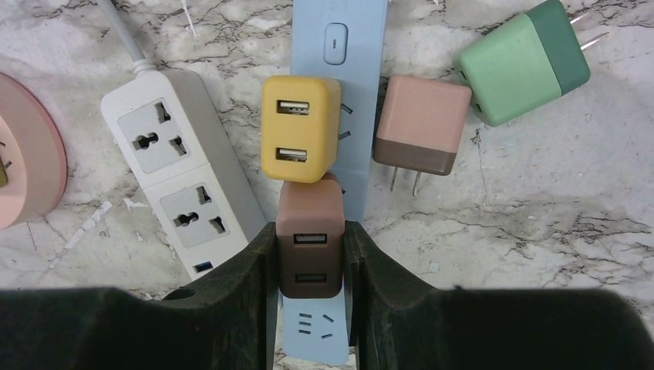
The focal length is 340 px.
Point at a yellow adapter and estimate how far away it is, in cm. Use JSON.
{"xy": [301, 104], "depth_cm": 12.4}
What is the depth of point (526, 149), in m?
0.183
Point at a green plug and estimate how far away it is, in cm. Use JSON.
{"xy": [523, 65], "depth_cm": 14.8}
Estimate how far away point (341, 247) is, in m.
0.127
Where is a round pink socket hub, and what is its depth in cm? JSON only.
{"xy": [32, 154], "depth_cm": 20.8}
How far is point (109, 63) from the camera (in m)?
0.207
